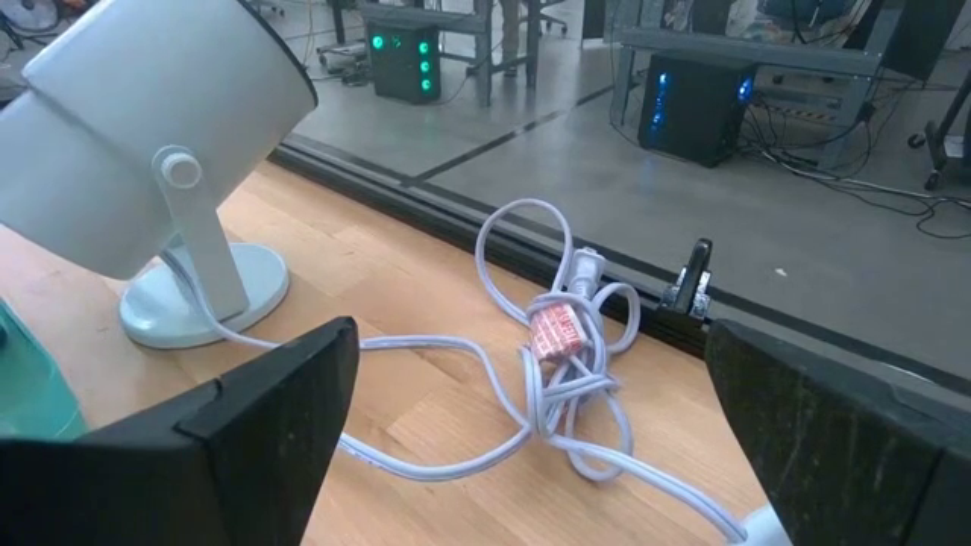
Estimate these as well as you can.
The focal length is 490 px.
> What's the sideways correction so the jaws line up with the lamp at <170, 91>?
Left 165 millimeters.
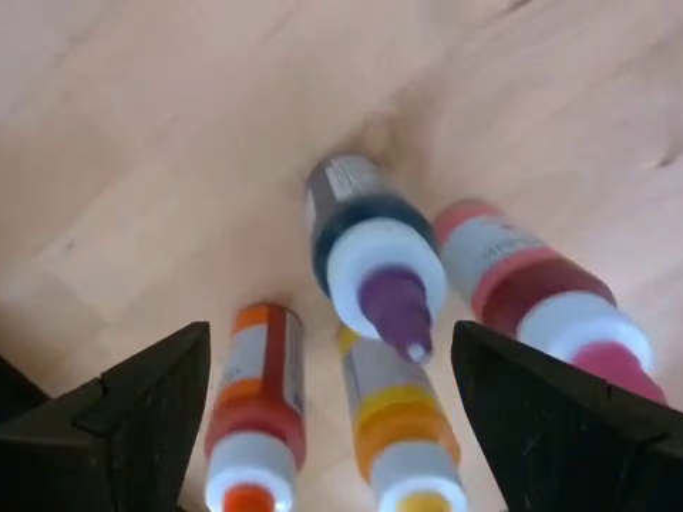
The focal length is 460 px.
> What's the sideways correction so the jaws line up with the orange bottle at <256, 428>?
Left 16 millimeters.
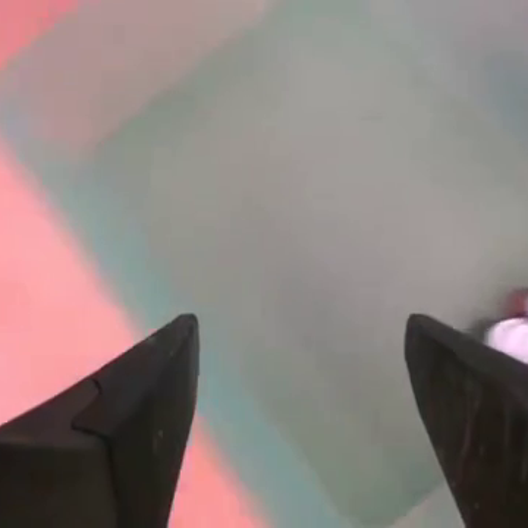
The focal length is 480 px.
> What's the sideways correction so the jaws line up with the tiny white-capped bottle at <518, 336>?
Right 82 millimeters.
